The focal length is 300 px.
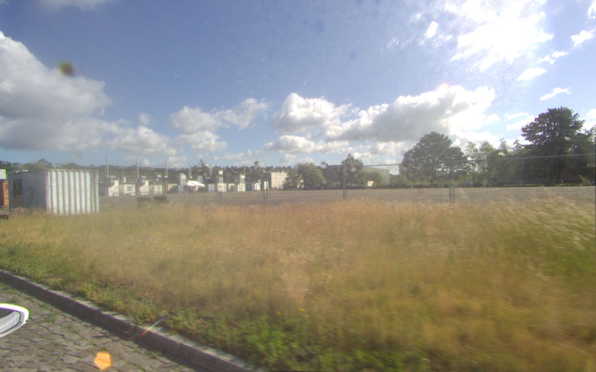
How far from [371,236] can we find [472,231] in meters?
1.92

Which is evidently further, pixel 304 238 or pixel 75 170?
pixel 75 170

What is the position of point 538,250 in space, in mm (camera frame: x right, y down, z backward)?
(3453, 814, -4391)

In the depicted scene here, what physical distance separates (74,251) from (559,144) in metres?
94.7

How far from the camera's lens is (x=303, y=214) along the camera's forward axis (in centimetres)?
726

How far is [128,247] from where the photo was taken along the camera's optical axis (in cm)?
582

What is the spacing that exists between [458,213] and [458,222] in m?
0.21

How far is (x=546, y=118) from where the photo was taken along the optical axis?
76.0 meters

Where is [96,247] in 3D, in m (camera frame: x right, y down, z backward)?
(-4.00, 1.07, -6.03)

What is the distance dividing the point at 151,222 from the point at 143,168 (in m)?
78.4

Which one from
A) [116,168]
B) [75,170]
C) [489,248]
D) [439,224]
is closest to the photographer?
[489,248]

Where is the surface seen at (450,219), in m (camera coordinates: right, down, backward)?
(2.85, 0.51, -5.70)

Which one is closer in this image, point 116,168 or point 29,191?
point 29,191

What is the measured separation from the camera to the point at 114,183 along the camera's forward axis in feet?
237

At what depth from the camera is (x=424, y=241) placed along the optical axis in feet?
17.3

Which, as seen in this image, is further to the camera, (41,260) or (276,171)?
(276,171)

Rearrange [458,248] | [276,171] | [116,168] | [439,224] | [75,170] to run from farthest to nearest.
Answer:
[116,168] > [75,170] > [276,171] > [439,224] > [458,248]

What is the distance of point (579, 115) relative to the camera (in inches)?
2881

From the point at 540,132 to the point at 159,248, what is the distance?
97.9m

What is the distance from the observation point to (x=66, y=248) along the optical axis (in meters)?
6.38

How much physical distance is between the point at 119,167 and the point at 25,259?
255 feet

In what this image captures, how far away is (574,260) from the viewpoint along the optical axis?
4065 mm

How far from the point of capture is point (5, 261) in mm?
6108
